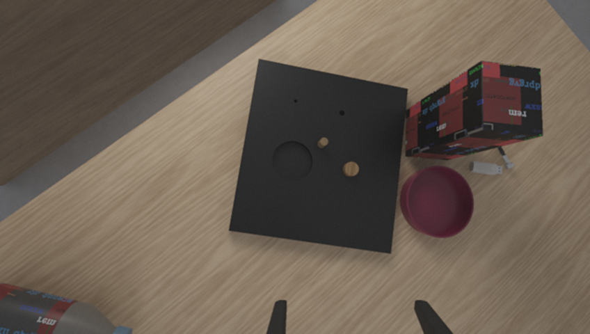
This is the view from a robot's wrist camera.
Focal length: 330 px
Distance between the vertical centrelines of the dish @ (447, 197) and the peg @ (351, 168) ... 12.2 centimeters
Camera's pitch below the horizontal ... 79°
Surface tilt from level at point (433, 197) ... 0°
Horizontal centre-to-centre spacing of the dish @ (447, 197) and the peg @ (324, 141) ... 16.7 centimeters
